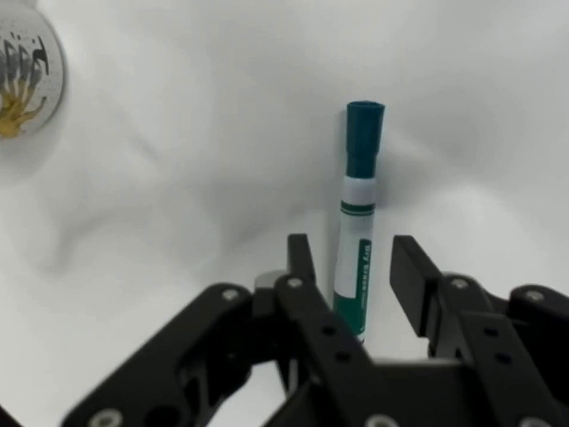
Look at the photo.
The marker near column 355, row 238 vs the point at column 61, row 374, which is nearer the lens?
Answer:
marker near column 355, row 238
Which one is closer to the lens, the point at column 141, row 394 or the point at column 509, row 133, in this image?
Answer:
point at column 141, row 394
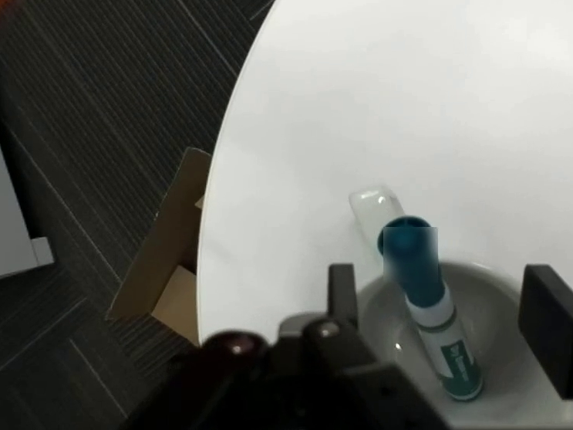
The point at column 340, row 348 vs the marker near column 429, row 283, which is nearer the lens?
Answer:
point at column 340, row 348
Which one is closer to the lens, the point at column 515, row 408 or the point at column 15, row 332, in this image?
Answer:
point at column 515, row 408
